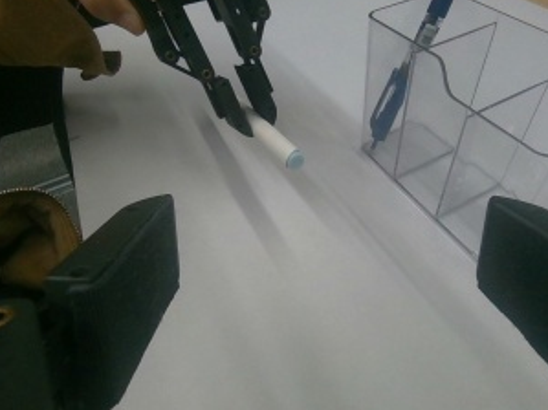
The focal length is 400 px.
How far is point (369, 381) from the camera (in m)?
0.190
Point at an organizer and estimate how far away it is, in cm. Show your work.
Pixel: (519, 101)
Edge pixels: (438, 223), (524, 23)
Size in pixels = √((524 - 438)² + (223 - 23)²) = 218 px
Physical size ≈ 11.9 cm
Distance from the camera = focal length · physical size / size in pixels = 400 · 11.9 / 218 = 21.8 cm
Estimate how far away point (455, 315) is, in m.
0.208
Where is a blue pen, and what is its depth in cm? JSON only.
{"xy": [393, 96], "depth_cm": 23.5}
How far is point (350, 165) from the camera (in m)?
0.290
